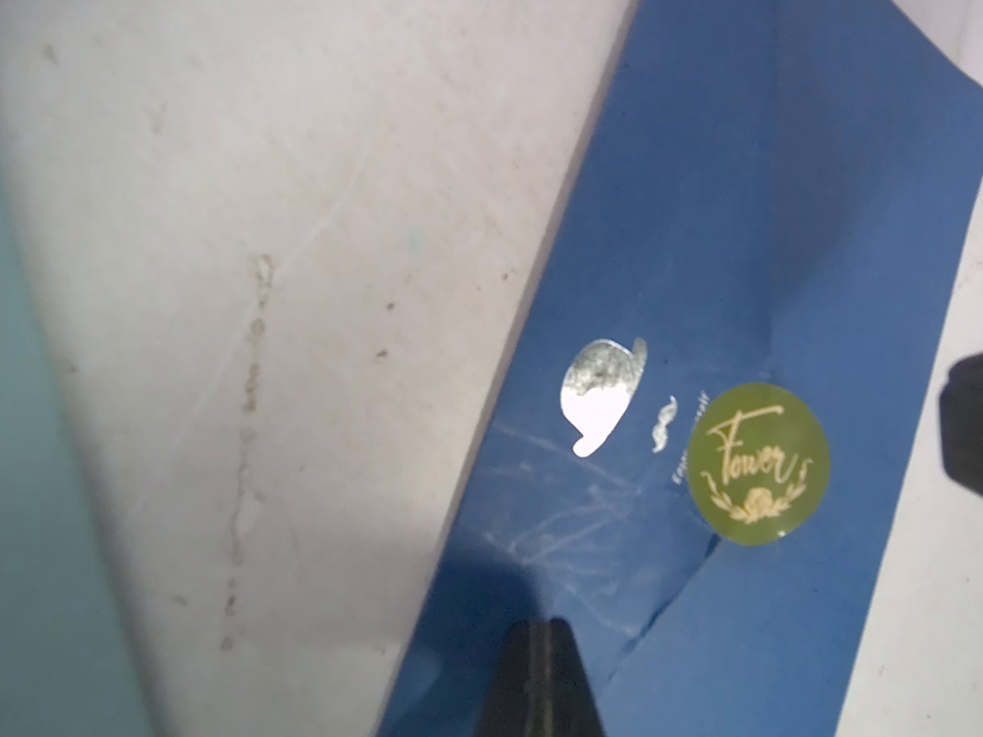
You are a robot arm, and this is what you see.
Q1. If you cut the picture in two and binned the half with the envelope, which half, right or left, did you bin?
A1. Right.

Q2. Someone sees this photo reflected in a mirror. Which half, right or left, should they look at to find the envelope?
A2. Left.

